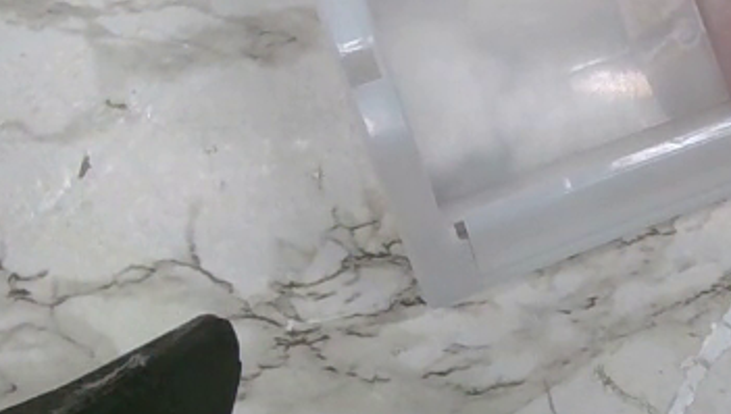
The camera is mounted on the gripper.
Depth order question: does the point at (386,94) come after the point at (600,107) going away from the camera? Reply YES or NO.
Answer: NO
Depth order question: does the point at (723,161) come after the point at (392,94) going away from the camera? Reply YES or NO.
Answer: YES
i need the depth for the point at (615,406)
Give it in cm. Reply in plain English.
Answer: From the viewpoint of this photo, the point at (615,406) is 26.4 cm away.
